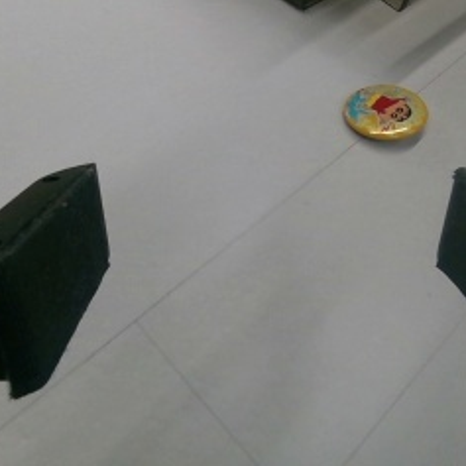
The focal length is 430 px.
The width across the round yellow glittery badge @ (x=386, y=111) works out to 43 millimeters.
